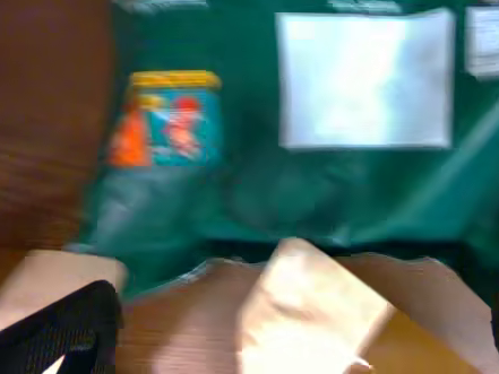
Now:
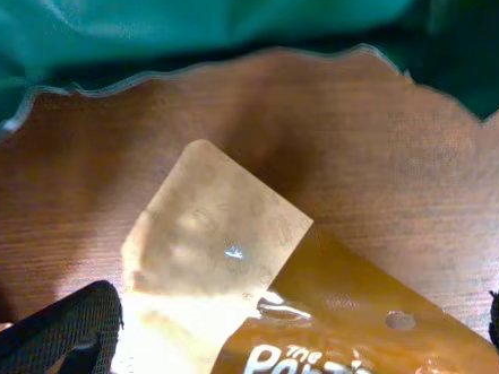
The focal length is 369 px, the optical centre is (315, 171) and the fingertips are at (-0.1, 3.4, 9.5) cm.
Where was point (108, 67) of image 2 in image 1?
[257, 248]
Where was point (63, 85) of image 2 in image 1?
[227, 256]
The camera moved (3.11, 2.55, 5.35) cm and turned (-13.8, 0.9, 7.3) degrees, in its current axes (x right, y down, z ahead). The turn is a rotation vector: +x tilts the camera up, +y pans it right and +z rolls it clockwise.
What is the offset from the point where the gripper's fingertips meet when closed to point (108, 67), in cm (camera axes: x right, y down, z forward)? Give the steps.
Same point in image 1: (257, 248)
Lens distortion: small
With the camera's turn undone = (257, 248) rotated by (13.8, -0.9, -7.3) degrees = (257, 165)
Parallax in x = 257 - 108 = 149 px
Pixels from centre = 257 - 315 = -58 px
Depth = (focal length * move right - pixels from centre * move ahead) / parallax = (369 * 3.11 - (-58) * 5.35) / 149 = (1147.59 - (-310.3)) / 149 = 1457.89 / 149 = 9.8 cm
Right of the camera = (x - centre x) * depth / focal length = (108 - 315) * 9.8 / 369 = -5.5 cm
Down from the camera = (y - centre y) * depth / focal length = (67 - 171) * 9.8 / 369 = -2.8 cm
Offset = (right, down, depth) - fingertips = (-5.5, -2.8, 9.8) - (-0.1, 3.4, 9.5) = (-5.4, -6.2, 0.3) cm
Between the fingers? no
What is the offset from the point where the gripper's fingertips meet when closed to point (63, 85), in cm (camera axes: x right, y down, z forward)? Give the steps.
Same point in image 1: (227, 256)
Lens distortion: small
With the camera's turn undone = (227, 256) rotated by (13.8, -0.9, -7.3) degrees = (229, 177)
Parallax in x = 229 - 63 = 166 px
Pixels from centre = 229 - 315 = -86 px
Depth = (focal length * move right - pixels from centre * move ahead) / parallax = (369 * 3.11 - (-86) * 5.35) / 166 = (1147.59 - (-460.1)) / 166 = 1607.69 / 166 = 9.7 cm
Right of the camera = (x - centre x) * depth / focal length = (63 - 315) * 9.7 / 369 = -6.6 cm
Down from the camera = (y - centre y) * depth / focal length = (85 - 171) * 9.7 / 369 = -2.3 cm
Offset = (right, down, depth) - fingertips = (-6.6, -2.3, 9.7) - (-0.1, 3.4, 9.5) = (-6.5, -5.7, 0.2) cm
Between the fingers? no
